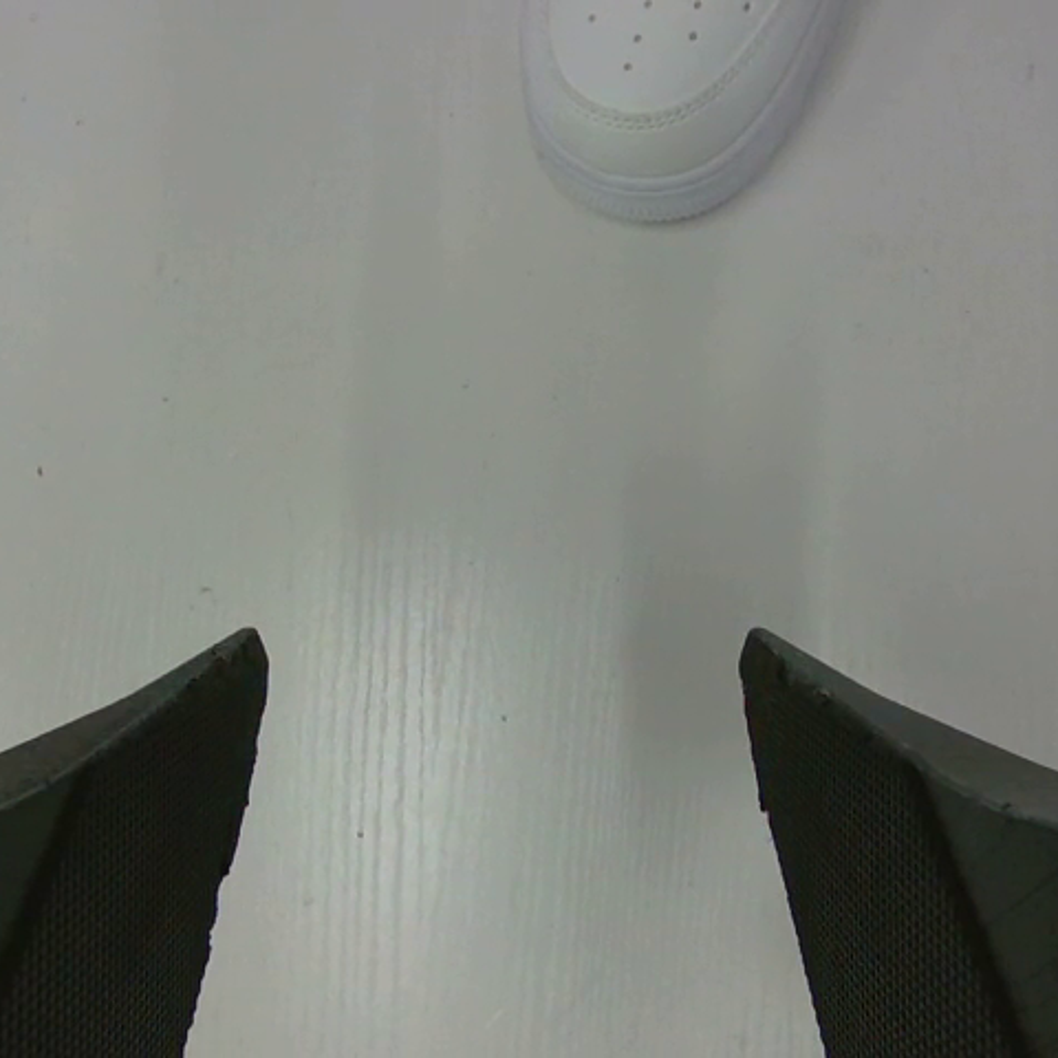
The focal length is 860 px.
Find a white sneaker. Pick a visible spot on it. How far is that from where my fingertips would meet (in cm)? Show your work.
Where the fingertips would meet: pixel (498, 651), depth ~ 14.9 cm
White sneaker: pixel (662, 100), depth ~ 22.9 cm
Forward = object depth - fingertip depth = 22.9 - 14.9 = 8.0 cm
Right of the fingertips ~ 4.3 cm
Down from the fingertips ~ -13.6 cm
Total distance = sqrt(forward**2 + right**2 + down**2) = sqrt(8.0**2 + 4.3**2 + (-13.6)**2) = 16.4 cm
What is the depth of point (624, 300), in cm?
27.5
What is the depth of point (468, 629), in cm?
27.5
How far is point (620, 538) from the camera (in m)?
0.268
